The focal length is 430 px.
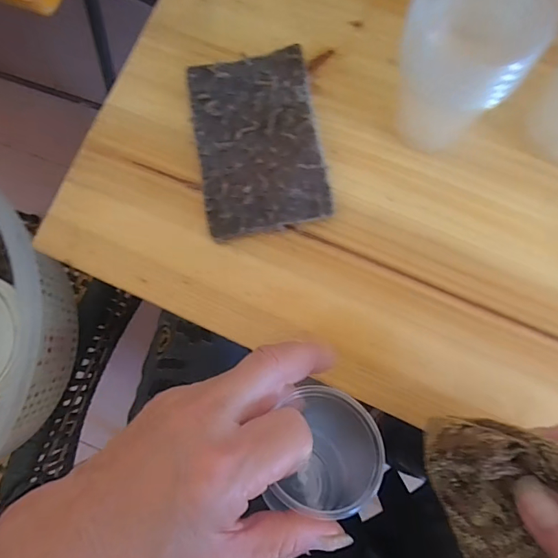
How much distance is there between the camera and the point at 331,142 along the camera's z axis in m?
0.297

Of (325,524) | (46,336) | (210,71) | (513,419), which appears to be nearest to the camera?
(325,524)

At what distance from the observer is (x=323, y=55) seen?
30.6cm

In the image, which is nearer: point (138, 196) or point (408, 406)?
point (408, 406)

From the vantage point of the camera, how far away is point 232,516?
0.569 feet

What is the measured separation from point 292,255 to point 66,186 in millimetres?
173

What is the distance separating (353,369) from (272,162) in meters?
0.147

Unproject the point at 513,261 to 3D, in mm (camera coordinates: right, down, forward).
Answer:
(150, -11, 272)

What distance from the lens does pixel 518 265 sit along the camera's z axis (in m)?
0.272

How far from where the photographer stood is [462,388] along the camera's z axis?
0.265 metres

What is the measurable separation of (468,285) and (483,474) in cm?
13.8

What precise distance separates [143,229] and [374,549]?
0.946 ft

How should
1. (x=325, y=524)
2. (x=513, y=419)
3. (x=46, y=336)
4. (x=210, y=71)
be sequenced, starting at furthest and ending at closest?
(x=46, y=336)
(x=210, y=71)
(x=513, y=419)
(x=325, y=524)

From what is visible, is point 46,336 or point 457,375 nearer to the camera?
point 457,375

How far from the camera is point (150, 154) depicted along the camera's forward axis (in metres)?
0.308

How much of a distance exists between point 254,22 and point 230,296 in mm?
207

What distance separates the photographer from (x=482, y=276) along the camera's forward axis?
27.2 cm

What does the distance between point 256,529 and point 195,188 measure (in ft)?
0.705

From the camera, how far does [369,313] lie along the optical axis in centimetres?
27.8

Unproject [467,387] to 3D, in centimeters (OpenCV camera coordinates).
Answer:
(11.7, 6.8, 26.5)

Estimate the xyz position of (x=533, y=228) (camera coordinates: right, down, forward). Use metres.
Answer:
(0.164, -0.032, 0.274)

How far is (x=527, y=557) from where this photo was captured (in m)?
0.177

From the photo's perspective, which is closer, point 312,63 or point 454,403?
point 454,403
